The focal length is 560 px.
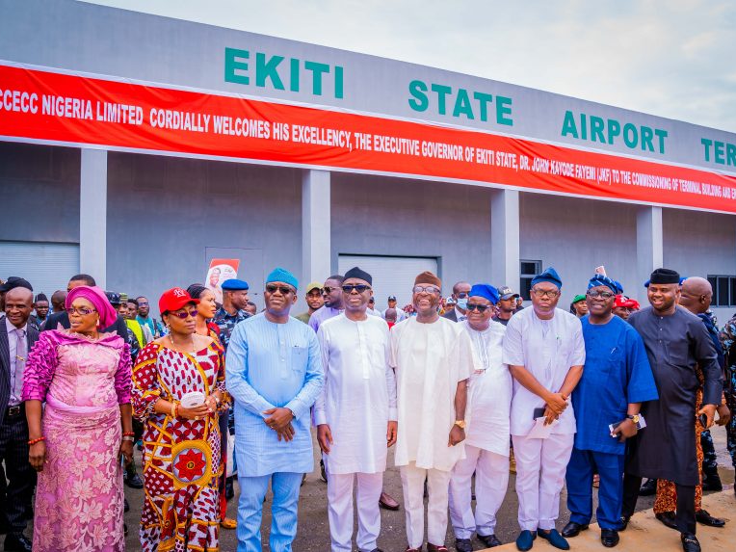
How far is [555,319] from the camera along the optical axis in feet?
13.1

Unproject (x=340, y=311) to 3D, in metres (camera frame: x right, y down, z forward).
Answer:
(-0.27, 0.36, 5.59)

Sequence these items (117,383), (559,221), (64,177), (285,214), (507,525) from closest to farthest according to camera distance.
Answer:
(117,383) → (507,525) → (64,177) → (285,214) → (559,221)

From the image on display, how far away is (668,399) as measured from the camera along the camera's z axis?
13.0ft

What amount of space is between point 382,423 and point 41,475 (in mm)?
2075

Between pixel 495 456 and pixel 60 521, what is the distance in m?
2.78

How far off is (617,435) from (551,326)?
86 centimetres

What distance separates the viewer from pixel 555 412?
3791mm

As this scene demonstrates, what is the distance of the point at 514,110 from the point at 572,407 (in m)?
10.2

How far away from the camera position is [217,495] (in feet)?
11.4

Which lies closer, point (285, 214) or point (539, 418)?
point (539, 418)

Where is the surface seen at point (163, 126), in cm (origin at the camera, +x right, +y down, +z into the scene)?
(-321, -234, 875)

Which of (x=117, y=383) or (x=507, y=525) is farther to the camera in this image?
(x=507, y=525)

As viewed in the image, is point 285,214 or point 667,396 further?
point 285,214

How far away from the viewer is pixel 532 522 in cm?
385

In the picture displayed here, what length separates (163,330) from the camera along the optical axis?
30.7 ft

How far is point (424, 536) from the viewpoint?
4.21 meters

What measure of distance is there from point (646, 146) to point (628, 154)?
1011 millimetres

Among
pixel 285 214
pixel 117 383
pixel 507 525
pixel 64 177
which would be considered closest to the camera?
pixel 117 383

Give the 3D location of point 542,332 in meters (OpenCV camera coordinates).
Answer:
(1.24, 0.40, 3.96)

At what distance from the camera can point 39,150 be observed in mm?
9469

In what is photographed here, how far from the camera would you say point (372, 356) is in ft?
12.2

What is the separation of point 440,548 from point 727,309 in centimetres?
1737
